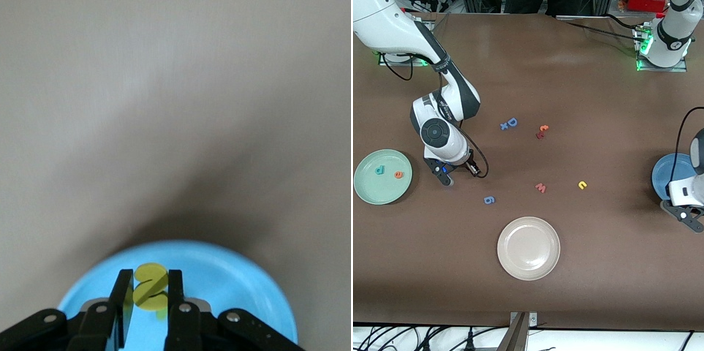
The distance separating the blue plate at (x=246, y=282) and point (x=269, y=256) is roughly 1.2 inches.
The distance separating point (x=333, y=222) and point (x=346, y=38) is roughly 5.6 inches.
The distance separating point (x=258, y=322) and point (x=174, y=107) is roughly 5.9 inches.
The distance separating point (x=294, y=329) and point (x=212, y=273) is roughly 3.0 inches.
